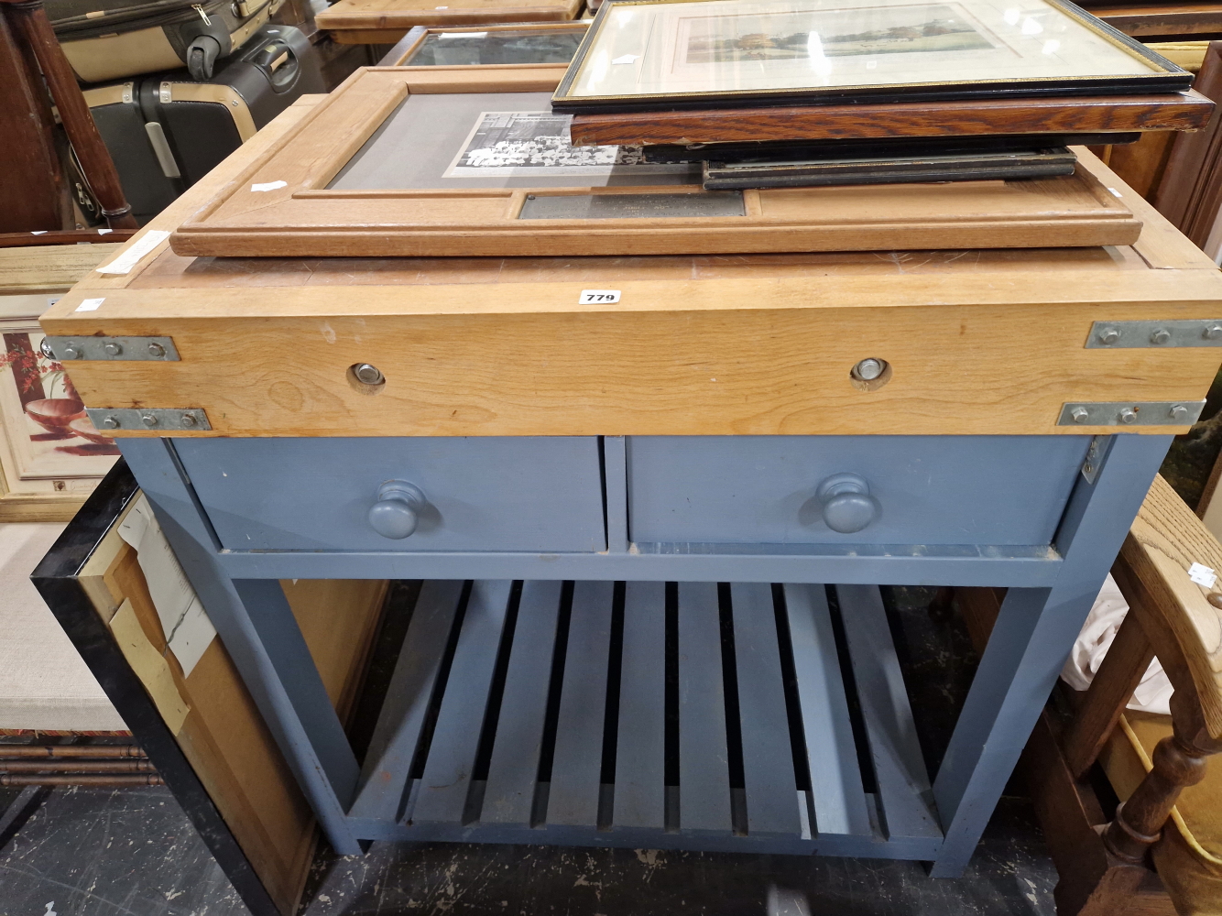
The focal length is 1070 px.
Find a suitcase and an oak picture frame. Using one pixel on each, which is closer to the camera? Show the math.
Suitcase: at (200, 114), depth ≈ 187.7 cm
Oak picture frame: at (501, 222), depth ≈ 77.7 cm
Compare the depths: 77.7 < 187.7
Closer to the camera: oak picture frame
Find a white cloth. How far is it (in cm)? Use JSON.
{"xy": [1100, 647], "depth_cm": 106.9}
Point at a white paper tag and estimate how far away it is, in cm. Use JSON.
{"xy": [168, 586], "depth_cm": 90.7}
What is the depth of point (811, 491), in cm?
83.6
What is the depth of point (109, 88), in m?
1.870
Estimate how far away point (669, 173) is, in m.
0.851
